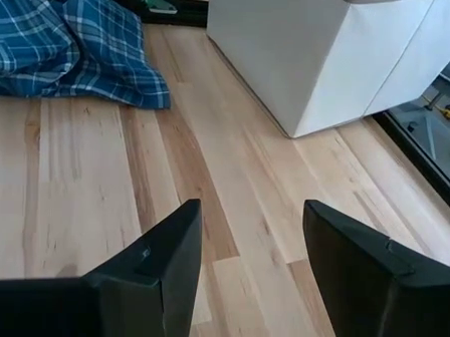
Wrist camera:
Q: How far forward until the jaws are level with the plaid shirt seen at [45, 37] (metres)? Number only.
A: 0.314
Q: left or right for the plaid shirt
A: left
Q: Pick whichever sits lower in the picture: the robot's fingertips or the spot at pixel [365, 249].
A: the spot at pixel [365, 249]
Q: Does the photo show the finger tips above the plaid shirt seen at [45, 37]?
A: no
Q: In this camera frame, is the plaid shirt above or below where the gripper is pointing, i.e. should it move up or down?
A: up
